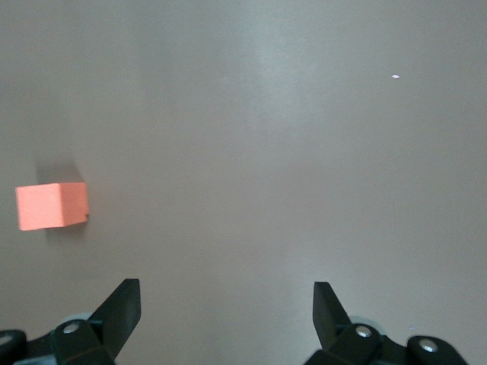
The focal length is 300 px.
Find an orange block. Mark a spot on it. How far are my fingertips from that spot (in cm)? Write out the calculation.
Where the fingertips would meet: pixel (227, 297), depth ≈ 16.4 cm
Orange block: pixel (52, 205), depth ≈ 39.9 cm
Forward = object depth − fingertip depth = 39.9 − 16.4 = 23.5 cm
Right of the fingertips ≈ -25.4 cm
Down from the fingertips ≈ -3.5 cm
Total distance = √(forward² + right² + down²) = √(23.5² + (-25.4)² + (-3.5)²) = 34.8 cm
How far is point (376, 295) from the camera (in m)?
0.43
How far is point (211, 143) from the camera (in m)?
0.44
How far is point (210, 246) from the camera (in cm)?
44.2
